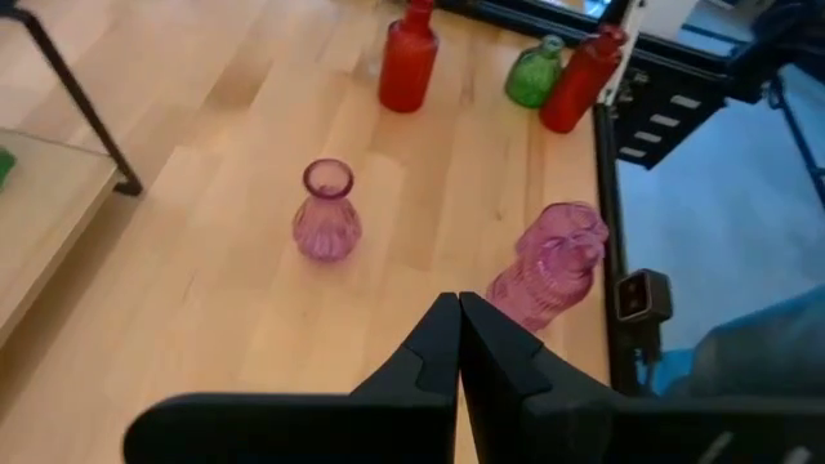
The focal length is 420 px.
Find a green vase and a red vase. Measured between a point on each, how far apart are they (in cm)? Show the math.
Green vase: pixel (534, 75), depth ≈ 53.8 cm
Red vase: pixel (410, 49), depth ≈ 44.4 cm
Difference in the image plane ≈ 15.9 cm
Depth difference = 53.8 - 44.4 = 9.4 cm
Distance = √(difference in the image plane² + depth difference²) = √(15.9² + 9.4²) = 18.5 cm
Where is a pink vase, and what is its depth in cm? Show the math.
Pixel: (328, 221)
Opposite edges: (299, 210), (353, 210)
Apparent size = 353 - 299 = 54 px
Real size ≈ 4.5 cm
Depth = focal length · real size / apparent size = 420 · 4.5 / 54 = 35.0 cm
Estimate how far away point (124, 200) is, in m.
0.39
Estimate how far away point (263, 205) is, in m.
0.41
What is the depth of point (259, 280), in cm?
37.6
